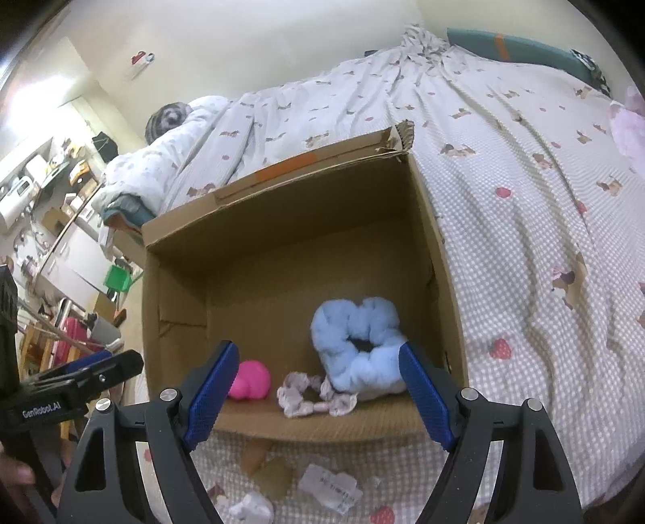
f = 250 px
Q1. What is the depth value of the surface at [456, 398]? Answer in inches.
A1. 2.7 inches

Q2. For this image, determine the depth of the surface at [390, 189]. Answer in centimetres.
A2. 19.6 centimetres

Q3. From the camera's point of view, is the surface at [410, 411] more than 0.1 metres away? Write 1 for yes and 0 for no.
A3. 1

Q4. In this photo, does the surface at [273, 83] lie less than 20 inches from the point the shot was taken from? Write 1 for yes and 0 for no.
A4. 0

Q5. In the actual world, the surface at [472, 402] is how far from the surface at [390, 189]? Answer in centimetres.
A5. 17.7 centimetres

